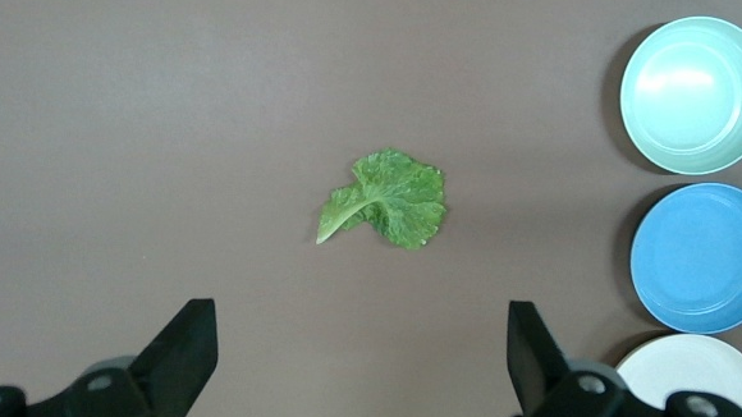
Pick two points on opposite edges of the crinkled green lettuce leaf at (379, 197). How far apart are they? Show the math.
True size ≈ 14.4 cm
Opposite edges: (330, 194), (442, 201)
Size in pixels = sqrt((442 - 330)^2 + (201 - 194)^2) = 112 px
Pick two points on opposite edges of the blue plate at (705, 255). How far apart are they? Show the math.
True size ≈ 19.9 cm
Opposite edges: (705, 183), (705, 333)
Size in pixels = 333 - 183 = 150 px
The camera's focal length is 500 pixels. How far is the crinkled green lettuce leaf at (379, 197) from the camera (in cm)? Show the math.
Distance = focal length * true size / size in pixels = 500 * 14.4 / 112 = 64.3 cm
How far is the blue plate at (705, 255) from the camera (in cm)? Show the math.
Distance = focal length * true size / size in pixels = 500 * 19.9 / 150 = 66.3 cm
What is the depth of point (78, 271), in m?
0.630
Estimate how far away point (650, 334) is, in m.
0.663
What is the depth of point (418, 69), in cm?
63.0
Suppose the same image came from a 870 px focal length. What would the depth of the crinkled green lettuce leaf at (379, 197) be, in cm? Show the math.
Distance = focal length * true size / size in pixels = 870 * 14.4 / 112 = 111.9 cm
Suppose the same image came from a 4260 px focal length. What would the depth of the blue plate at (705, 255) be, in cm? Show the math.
Distance = focal length * true size / size in pixels = 4260 * 19.9 / 150 = 565.2 cm
